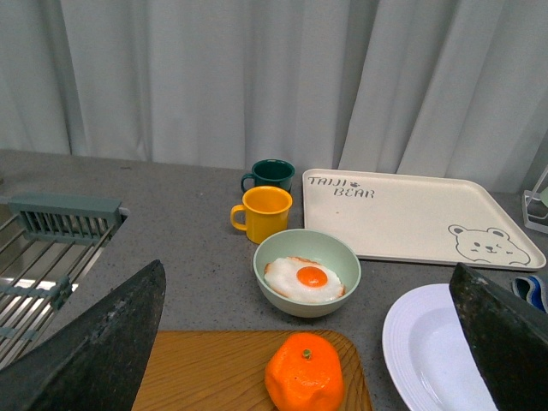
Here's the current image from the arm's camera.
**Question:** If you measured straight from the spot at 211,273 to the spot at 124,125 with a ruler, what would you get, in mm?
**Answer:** 423 mm

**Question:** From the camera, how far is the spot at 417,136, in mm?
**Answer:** 682 mm

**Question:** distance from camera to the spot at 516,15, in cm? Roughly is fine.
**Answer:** 56 cm

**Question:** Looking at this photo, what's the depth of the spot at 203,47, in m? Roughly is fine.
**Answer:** 0.63 m

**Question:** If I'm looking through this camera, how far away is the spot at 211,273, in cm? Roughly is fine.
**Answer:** 48 cm

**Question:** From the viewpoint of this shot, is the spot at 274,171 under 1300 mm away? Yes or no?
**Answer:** Yes

